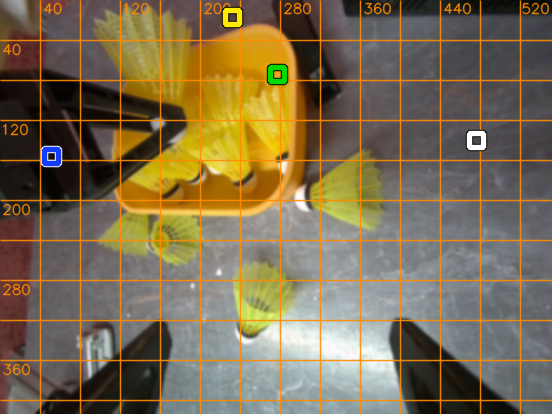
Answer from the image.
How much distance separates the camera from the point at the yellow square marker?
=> I'd estimate 11.9 inches.
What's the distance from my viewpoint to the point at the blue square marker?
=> 4.4 inches from the camera.
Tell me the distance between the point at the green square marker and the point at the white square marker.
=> 7.8 inches or so.
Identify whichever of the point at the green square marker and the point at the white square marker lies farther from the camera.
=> The point at the green square marker, I'd say.
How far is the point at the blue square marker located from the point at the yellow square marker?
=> Best guess: 11.4 inches.
